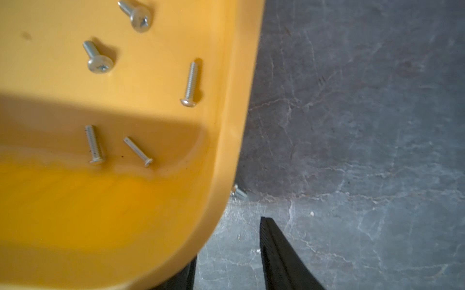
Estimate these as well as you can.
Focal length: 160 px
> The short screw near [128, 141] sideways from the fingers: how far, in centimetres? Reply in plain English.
To line the gripper up with the short screw near [128, 141], it needs to move 6.6 centimetres to the left.
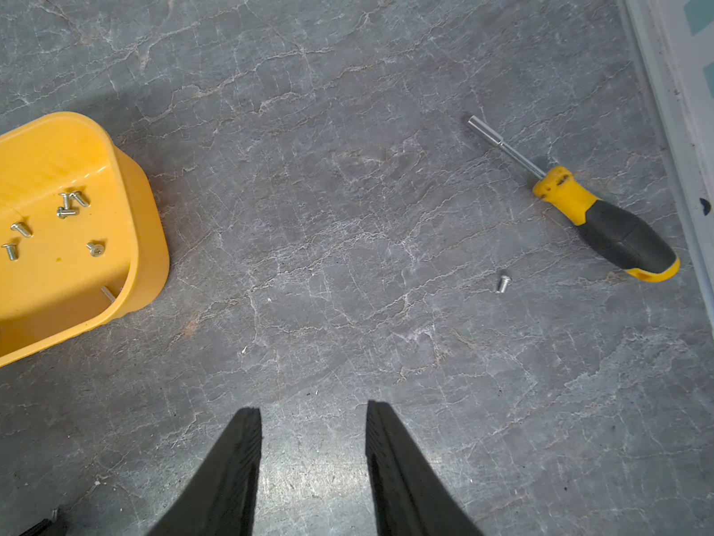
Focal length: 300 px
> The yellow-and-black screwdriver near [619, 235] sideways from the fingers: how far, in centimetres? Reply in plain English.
To line the gripper up with the yellow-and-black screwdriver near [619, 235], it needs to move 22.7 centimetres to the right.
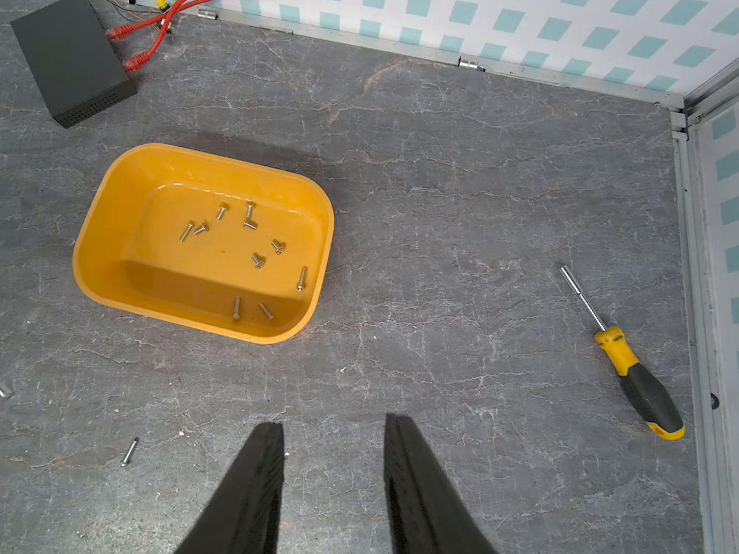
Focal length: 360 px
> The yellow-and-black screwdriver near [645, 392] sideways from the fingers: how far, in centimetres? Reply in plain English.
To line the gripper up with the yellow-and-black screwdriver near [645, 392], it needs to move 31.4 centimetres to the right.
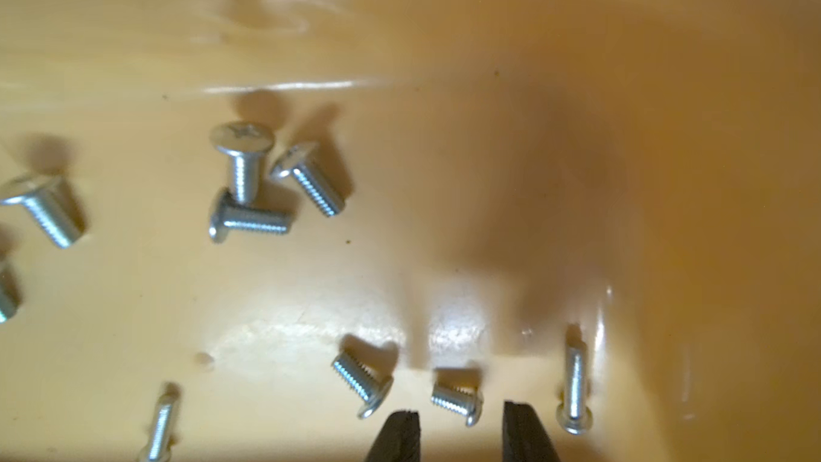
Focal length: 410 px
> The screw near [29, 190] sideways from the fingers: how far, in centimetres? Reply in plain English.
To line the gripper up with the screw near [29, 190], it needs to move 9.6 centimetres to the left.
